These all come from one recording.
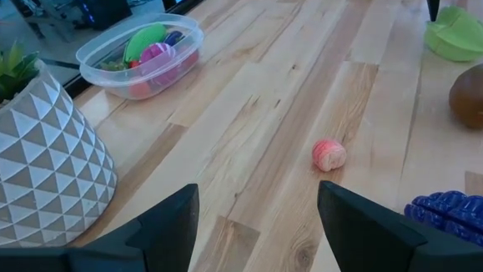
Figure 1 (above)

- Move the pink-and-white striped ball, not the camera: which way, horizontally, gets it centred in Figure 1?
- Right
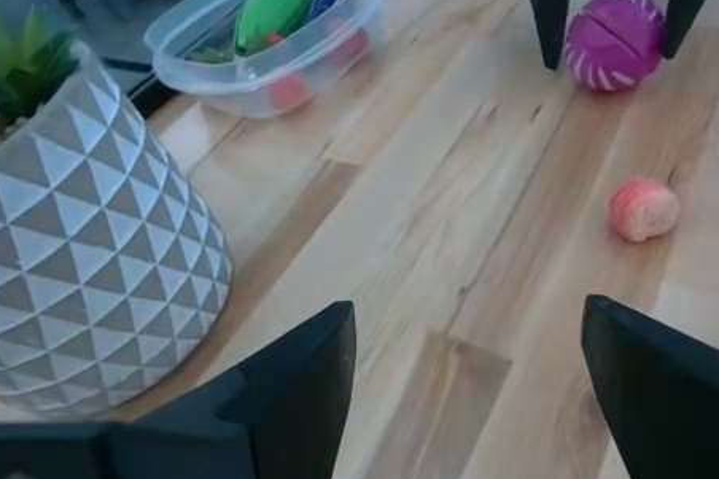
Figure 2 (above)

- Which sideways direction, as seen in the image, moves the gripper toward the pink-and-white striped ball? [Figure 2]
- Right
